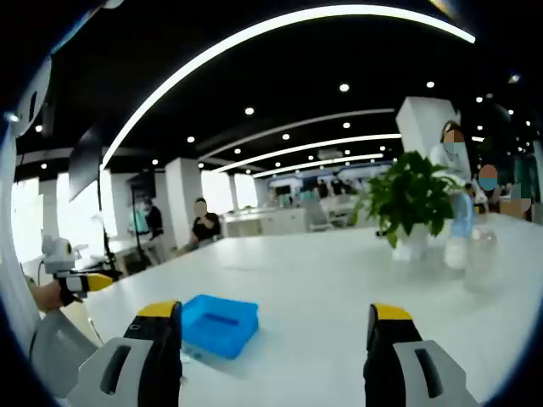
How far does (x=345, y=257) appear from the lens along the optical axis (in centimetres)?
63.8

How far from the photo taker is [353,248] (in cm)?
70.7

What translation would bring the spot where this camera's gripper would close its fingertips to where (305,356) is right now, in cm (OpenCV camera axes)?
(4.7, 16.2, 9.8)

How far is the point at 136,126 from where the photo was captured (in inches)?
85.42

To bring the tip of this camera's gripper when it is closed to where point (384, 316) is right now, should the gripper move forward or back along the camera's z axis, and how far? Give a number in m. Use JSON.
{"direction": "back", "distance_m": 0.055}

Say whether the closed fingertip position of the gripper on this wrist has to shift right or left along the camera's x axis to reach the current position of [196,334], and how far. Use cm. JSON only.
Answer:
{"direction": "left", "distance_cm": 14.2}

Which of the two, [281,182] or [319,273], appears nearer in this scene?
[319,273]

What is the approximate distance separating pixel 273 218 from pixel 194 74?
8.194 feet

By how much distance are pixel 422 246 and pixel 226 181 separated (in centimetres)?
538.1

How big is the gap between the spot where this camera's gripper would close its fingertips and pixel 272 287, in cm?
40.1

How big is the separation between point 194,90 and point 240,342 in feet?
9.19

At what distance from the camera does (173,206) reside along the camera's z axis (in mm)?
3915

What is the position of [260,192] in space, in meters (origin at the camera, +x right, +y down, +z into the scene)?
(-0.385, -0.737, 5.112)

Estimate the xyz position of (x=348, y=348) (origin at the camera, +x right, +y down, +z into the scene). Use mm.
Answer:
(123, 214, 219)

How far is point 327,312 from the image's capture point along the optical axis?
0.34m

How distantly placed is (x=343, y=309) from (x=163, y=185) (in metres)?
5.07

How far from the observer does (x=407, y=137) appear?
2.27 metres

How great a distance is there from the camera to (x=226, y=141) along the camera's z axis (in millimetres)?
3777

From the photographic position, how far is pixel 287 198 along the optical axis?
4.76m

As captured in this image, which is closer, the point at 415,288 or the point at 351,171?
the point at 415,288

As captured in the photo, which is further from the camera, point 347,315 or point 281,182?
point 281,182

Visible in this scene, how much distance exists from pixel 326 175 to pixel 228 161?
9.103 feet

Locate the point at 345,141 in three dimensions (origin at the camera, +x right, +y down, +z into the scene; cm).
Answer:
(188.0, -199.6, 410.9)

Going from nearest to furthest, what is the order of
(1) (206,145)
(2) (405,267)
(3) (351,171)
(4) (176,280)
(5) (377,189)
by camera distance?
1. (2) (405,267)
2. (5) (377,189)
3. (4) (176,280)
4. (1) (206,145)
5. (3) (351,171)

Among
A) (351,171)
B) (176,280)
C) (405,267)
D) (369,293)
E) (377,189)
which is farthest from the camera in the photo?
(351,171)

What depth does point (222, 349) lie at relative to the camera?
0.753ft

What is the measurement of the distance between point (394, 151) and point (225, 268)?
18.032 feet
